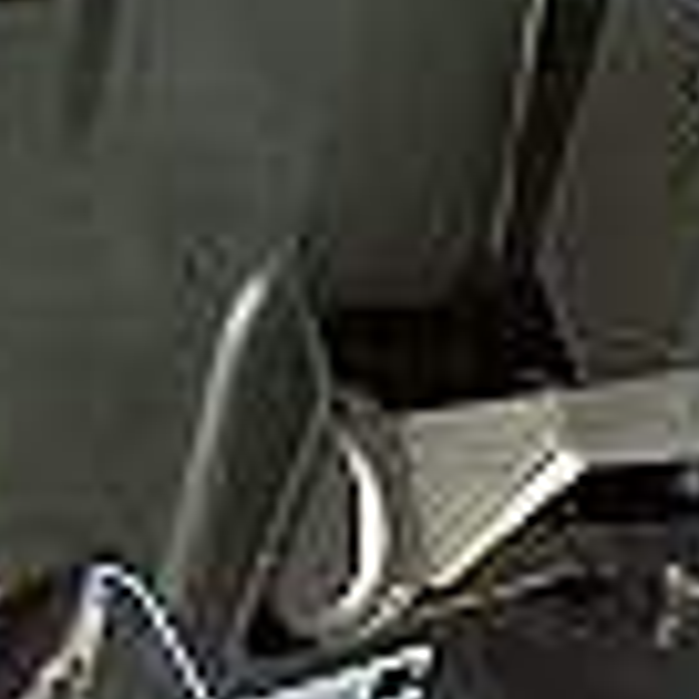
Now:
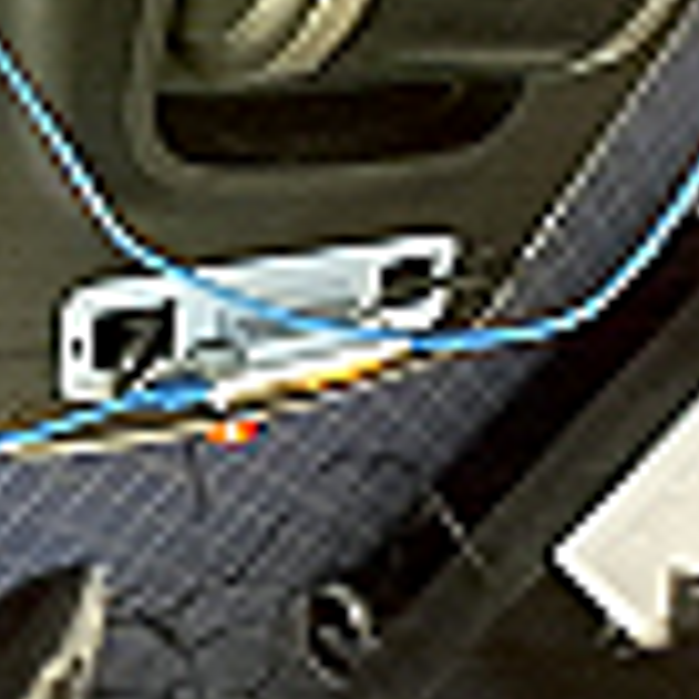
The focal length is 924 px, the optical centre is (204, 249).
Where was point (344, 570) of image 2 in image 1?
out of view
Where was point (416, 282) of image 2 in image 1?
[400, 683]
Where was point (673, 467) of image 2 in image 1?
out of view
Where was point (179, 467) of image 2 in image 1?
out of view
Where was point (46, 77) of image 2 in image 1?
[176, 609]
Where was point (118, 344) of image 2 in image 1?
out of view
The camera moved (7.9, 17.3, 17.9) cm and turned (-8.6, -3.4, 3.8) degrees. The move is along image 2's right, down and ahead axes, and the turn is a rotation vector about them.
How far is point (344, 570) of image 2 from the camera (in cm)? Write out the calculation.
In image 1: out of view, so can't triangulate
Depth by eye ≈ 133.1 cm
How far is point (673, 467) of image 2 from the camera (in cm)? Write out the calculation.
In image 1: out of view, so can't triangulate
Depth by eye ≈ 108.9 cm
